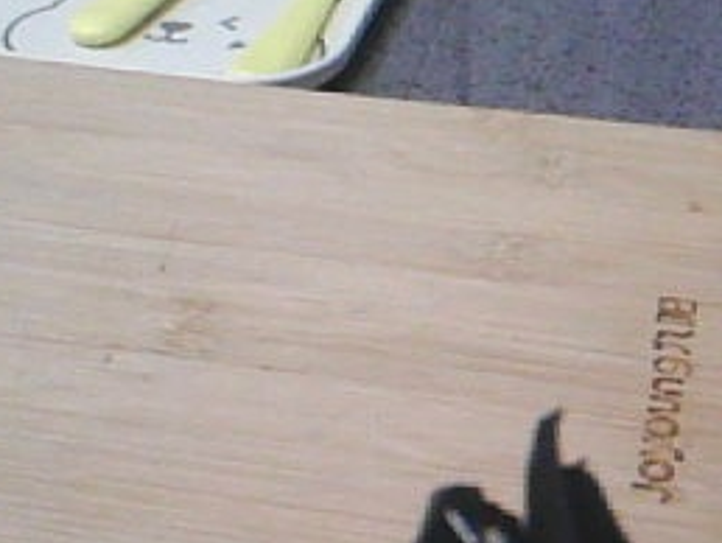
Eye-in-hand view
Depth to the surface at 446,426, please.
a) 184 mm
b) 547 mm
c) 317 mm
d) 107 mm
c
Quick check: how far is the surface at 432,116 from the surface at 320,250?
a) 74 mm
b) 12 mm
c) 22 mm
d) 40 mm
a
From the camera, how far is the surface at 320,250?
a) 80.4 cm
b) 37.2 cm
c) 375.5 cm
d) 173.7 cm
b
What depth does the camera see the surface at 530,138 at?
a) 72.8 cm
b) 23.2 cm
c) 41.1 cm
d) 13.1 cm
c
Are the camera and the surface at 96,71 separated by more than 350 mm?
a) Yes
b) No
a
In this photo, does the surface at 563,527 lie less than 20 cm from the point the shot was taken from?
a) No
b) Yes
b
